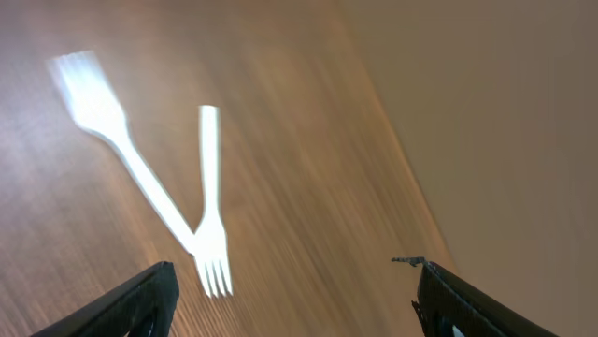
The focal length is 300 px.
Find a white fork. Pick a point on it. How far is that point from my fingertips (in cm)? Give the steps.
Where the fingertips would meet: at (296, 276), depth: about 9.5 cm
White fork: at (210, 254), depth: about 25.3 cm
Forward = object depth - fingertip depth = 25.3 - 9.5 = 15.8 cm
Right of the fingertips: about -7.3 cm
Down from the fingertips: about 3.7 cm
Distance = sqrt(forward^2 + right^2 + down^2) = sqrt(15.8^2 + (-7.3)^2 + 3.7^2) = 17.8 cm
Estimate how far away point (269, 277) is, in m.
0.280
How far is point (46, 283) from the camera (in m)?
0.188
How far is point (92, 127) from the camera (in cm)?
22.3
